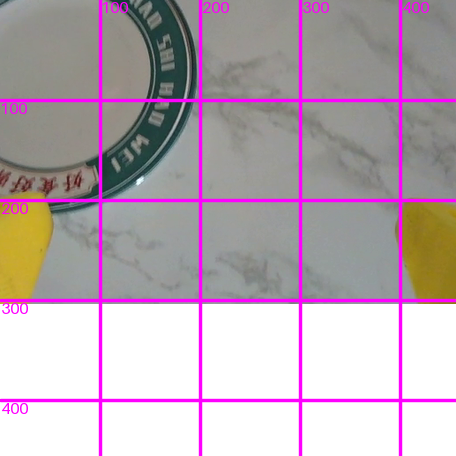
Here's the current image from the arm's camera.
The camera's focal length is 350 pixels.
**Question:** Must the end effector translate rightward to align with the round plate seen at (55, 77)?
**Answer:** No

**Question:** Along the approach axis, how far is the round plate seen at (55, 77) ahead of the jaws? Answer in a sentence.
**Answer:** I'd say 155mm.

